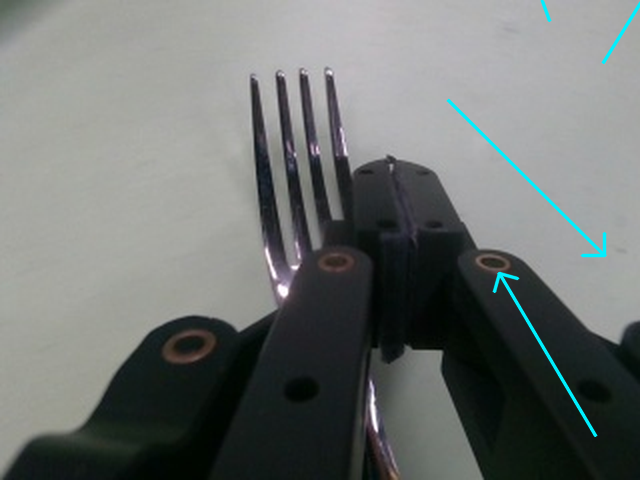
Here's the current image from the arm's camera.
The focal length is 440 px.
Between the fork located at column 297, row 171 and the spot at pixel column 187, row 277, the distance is 3.5 cm.
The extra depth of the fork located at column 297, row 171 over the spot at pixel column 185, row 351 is 4.3 cm.
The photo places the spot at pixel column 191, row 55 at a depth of 10.6 cm.
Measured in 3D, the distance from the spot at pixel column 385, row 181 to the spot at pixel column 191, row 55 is 5.6 cm.
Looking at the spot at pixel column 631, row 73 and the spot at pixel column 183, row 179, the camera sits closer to the spot at pixel column 183, row 179.
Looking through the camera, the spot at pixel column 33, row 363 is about 9.2 cm away.
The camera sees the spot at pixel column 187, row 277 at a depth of 9.8 cm.
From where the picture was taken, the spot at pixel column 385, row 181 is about 9.3 cm away.
